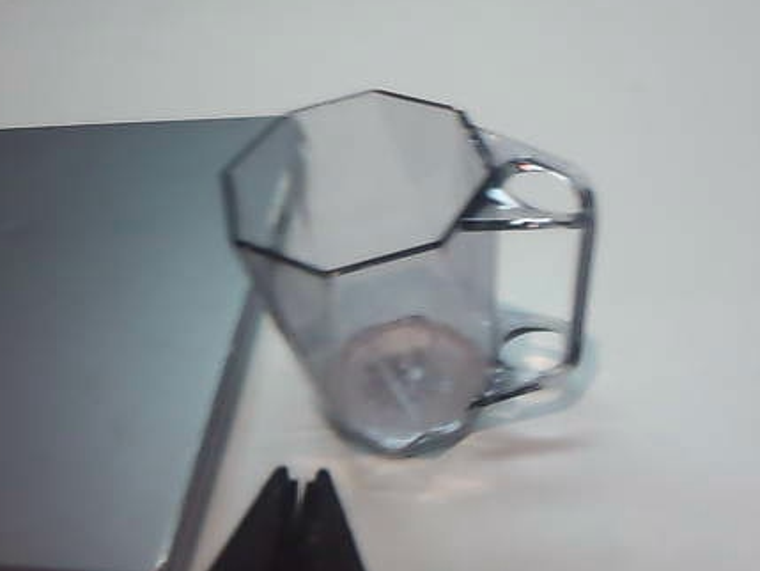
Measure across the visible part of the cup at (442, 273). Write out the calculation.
Real span ≈ 12.3 cm
Opposite edges: (343, 97), (511, 395)
Apparent span = √((511 - 343)² + (395 - 97)²) = 342 px
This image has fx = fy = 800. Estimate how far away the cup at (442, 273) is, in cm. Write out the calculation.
Distance = focal length · real span / apparent span = 800 · 12.3 / 342 = 28.8 cm
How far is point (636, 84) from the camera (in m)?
0.409
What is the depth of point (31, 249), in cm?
35.4
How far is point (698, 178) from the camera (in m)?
0.353
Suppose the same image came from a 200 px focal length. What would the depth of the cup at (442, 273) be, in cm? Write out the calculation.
Distance = focal length · real span / apparent span = 200 · 12.3 / 342 = 7.2 cm
